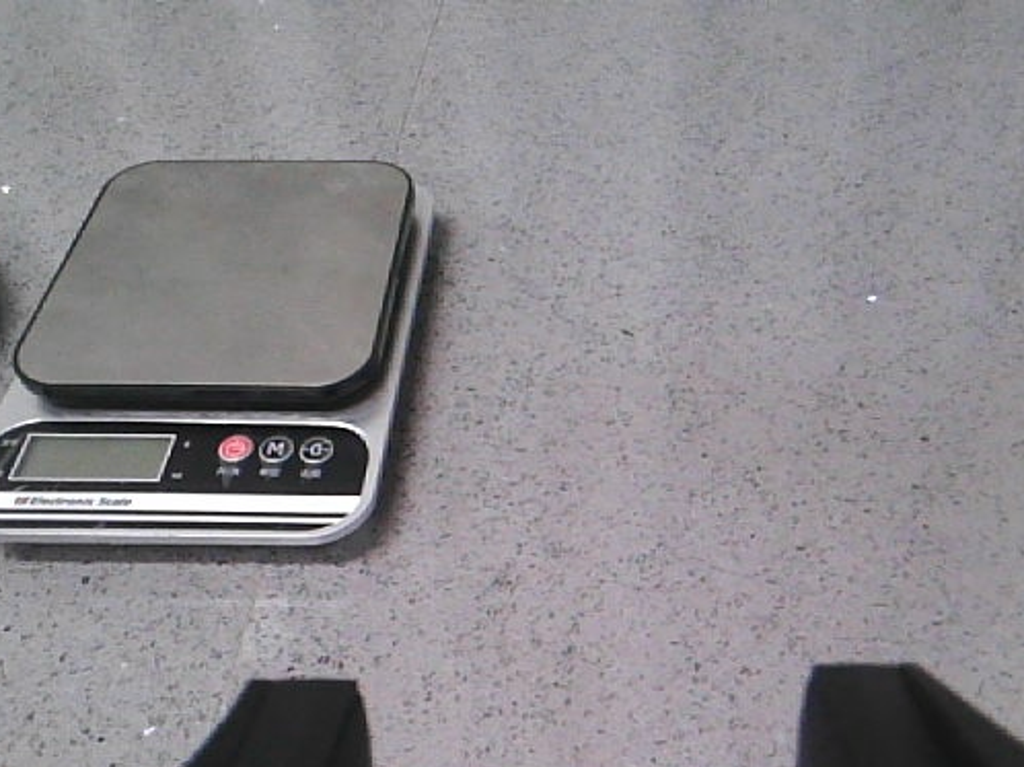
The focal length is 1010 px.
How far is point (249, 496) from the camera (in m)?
0.350
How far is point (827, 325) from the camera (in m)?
0.430
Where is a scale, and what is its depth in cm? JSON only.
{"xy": [212, 348], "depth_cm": 37.9}
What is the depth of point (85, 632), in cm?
34.3
